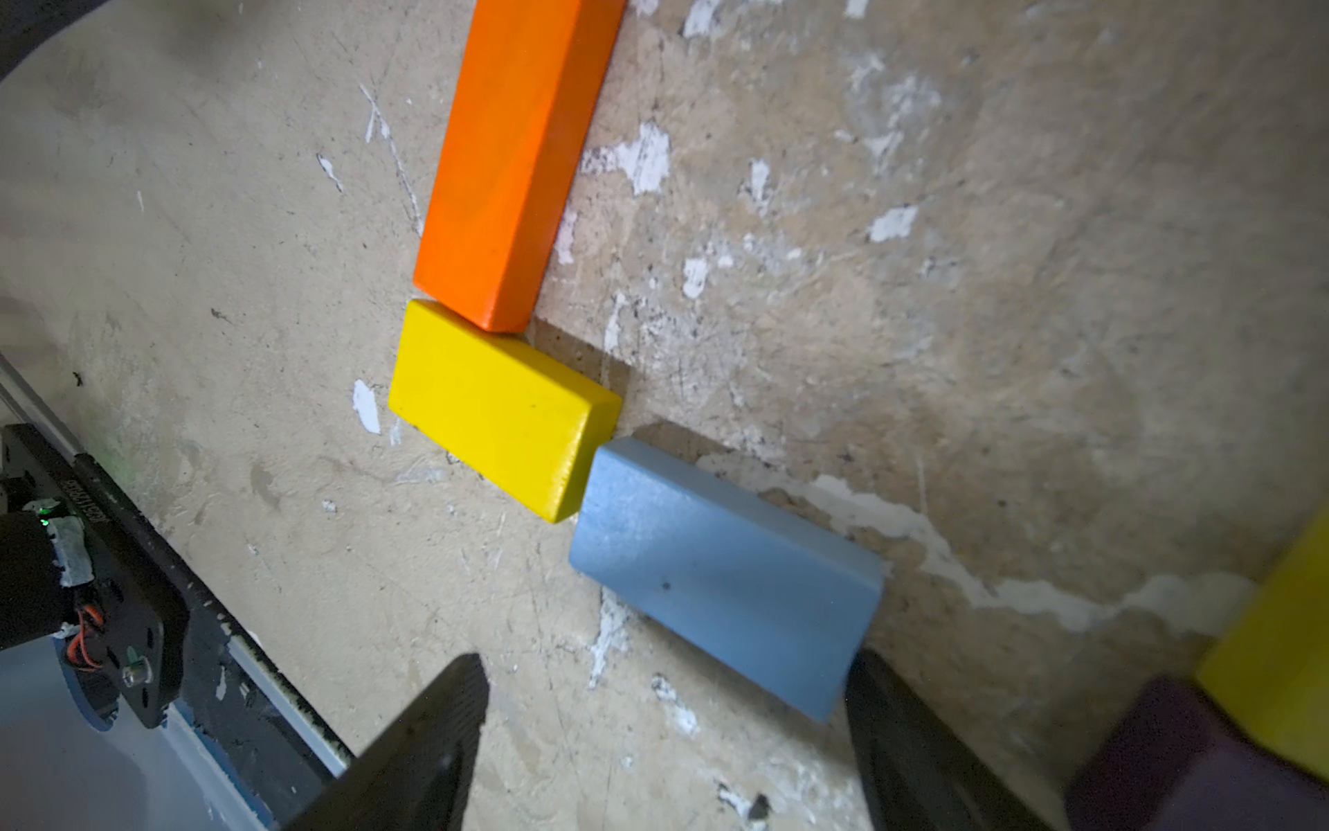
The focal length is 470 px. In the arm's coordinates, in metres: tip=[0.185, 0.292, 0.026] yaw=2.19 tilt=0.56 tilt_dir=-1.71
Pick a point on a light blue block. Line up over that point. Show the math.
Light blue block: pixel (725, 575)
Spot straight below the gripper: (697, 632)
Offset right in the picture ≈ 0.011 m
Offset up in the picture ≈ 0.021 m
Picture right, in the arm's axes = (cos(yaw), sin(yaw)) = (cos(2.19), sin(2.19)) = (-0.580, 0.814)
Picture up, in the arm's axes = (-sin(yaw), cos(yaw)) = (-0.814, -0.580)
Move = offset right · picture right + offset up · picture up = 0.011 · (-0.580, 0.814) + 0.021 · (-0.814, -0.580) = (-0.023, -0.003) m
New position = tip + move = (0.185, 0.292) + (-0.023, -0.003) = (0.162, 0.289) m
Distance to move = √((-0.023)² + (-0.003)²) = 0.023 m
Already lined up (within 0.02 m)? 0.023 ≥ 0.02, so no
